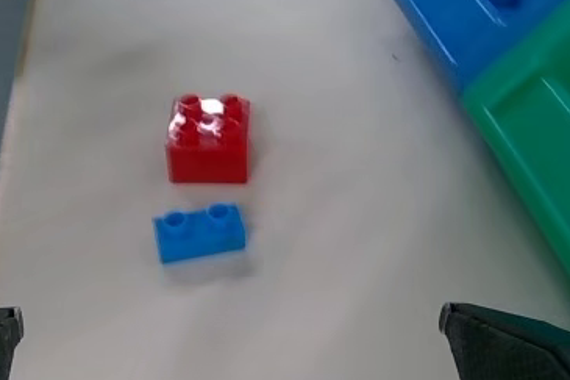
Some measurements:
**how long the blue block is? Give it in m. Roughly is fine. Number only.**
0.03

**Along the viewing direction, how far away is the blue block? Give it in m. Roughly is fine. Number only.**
0.22

